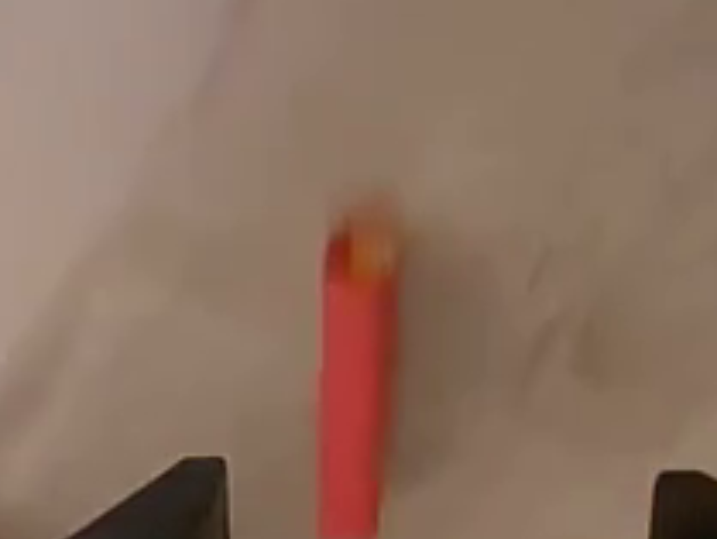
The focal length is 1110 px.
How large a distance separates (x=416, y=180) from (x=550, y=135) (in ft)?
0.096

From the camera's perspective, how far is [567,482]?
27.8cm

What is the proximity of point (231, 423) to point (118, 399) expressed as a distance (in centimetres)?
2.8

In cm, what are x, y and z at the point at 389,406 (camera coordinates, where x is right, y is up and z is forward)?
(0.7, -3.4, 26.9)

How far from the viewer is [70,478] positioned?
11.21 inches

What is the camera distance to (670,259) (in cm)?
24.5

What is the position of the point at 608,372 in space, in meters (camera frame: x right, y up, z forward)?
(0.059, -0.024, 0.261)

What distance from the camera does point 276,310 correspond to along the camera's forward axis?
25.6 cm

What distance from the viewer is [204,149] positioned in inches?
9.34

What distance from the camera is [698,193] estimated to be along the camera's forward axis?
237mm

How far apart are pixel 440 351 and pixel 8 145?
0.107 metres

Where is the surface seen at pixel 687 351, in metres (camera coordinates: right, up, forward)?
(0.076, -0.019, 0.257)

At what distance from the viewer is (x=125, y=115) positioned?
0.767 ft

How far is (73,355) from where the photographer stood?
265 millimetres

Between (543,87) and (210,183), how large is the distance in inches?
2.86

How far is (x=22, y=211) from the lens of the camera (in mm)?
246
